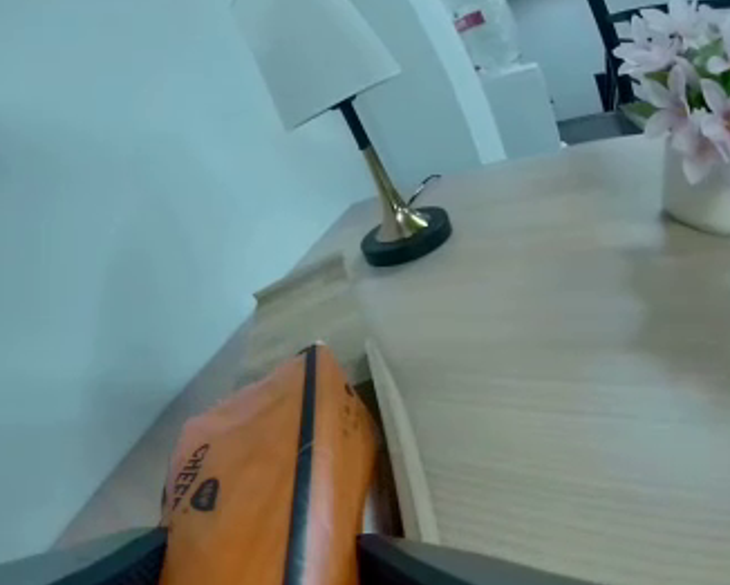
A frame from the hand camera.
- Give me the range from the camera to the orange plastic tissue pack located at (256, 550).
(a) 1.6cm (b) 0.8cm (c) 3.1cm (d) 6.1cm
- (d) 6.1cm
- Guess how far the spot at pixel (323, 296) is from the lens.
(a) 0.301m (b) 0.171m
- (a) 0.301m
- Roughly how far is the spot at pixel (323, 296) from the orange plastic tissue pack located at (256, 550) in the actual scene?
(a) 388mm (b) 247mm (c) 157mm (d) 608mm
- (b) 247mm
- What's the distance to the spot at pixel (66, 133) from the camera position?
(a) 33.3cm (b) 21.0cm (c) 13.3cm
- (a) 33.3cm
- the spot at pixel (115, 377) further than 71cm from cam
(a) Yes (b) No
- (b) No
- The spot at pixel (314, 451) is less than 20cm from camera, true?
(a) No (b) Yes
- (b) Yes
